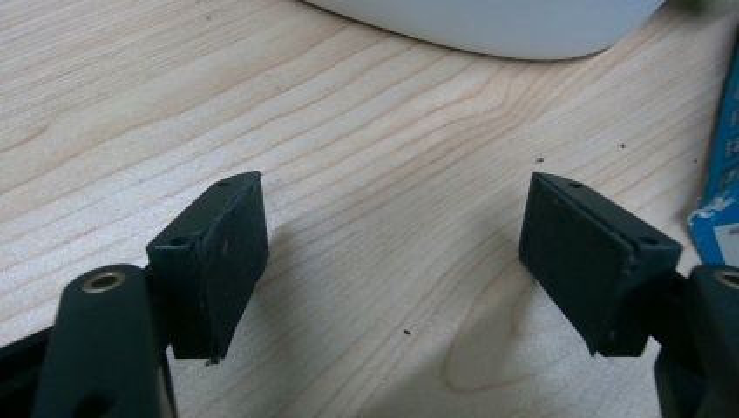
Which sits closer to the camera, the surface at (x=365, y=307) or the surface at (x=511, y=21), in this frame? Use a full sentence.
From the camera's viewpoint, the closer of the surface at (x=365, y=307) and the surface at (x=511, y=21) is the surface at (x=365, y=307).

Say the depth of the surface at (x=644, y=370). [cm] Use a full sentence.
The surface at (x=644, y=370) has a depth from the camera of 9.2 cm.

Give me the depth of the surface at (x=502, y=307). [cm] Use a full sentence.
The surface at (x=502, y=307) has a depth from the camera of 9.9 cm.

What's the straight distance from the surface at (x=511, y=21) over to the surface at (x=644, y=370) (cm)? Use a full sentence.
The vector from the surface at (x=511, y=21) to the surface at (x=644, y=370) has a length of 10.7 cm.

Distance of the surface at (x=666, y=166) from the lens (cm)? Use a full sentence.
In this image, the depth of the surface at (x=666, y=166) is roughly 11.9 cm.

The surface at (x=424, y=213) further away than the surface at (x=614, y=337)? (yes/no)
yes

